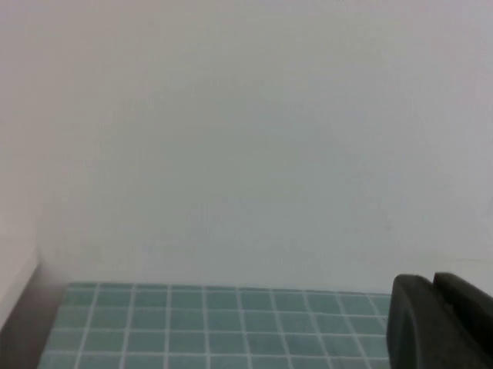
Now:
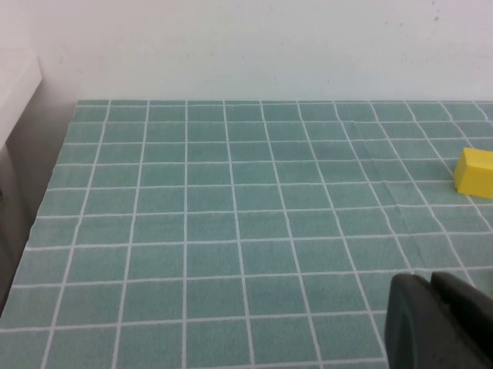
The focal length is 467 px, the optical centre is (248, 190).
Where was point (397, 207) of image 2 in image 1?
out of view
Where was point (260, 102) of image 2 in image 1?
[237, 289]
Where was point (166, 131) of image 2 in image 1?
[147, 319]
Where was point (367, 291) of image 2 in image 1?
out of view
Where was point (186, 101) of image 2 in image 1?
[168, 286]
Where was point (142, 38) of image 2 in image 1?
[135, 233]
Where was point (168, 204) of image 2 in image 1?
out of view
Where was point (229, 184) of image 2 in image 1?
out of view
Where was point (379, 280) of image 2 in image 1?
out of view
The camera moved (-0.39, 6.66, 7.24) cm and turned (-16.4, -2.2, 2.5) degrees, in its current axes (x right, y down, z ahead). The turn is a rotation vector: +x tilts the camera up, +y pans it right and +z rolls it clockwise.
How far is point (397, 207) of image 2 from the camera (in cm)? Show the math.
Same point in image 1: out of view, so can't triangulate
Estimated depth ≈ 48.8 cm
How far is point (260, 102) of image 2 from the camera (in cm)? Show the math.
Same point in image 1: (237, 289)
Lens distortion: small
Without the rotation = (237, 289) rotated by (16.4, 2.2, -2.5) degrees = (256, 154)
Parallax in y = 154 - 102 = 52 px
Pixels from centre = 154 - 190 = -36 px
Depth = (focal length × move down - pixels from centre × move ahead) / parallax = (467 × 6.66 - (-36) × 7.24) / 52 = (3110.22 - (-260.64)) / 52 = 3370.86 / 52 = 64.8 cm
